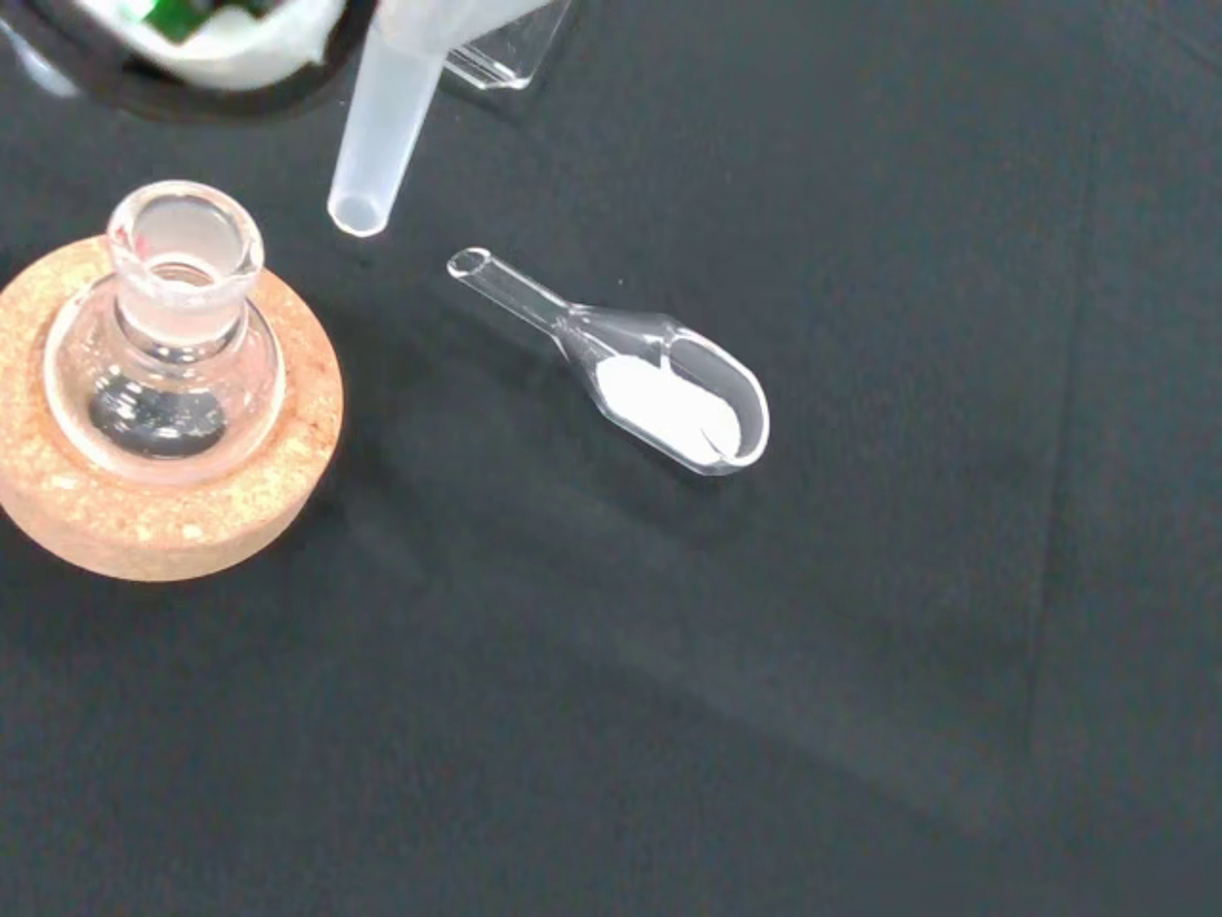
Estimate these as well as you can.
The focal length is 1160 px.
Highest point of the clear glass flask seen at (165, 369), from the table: 0.090 m
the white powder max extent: 0.049 m
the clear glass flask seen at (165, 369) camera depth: 0.238 m
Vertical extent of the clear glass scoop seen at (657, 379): 0.026 m
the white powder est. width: 0.019 m
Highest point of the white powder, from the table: 0.016 m
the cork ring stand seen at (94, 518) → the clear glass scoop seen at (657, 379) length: 0.157 m
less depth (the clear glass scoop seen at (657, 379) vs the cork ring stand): The cork ring stand
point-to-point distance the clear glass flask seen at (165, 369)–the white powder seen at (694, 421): 0.157 m
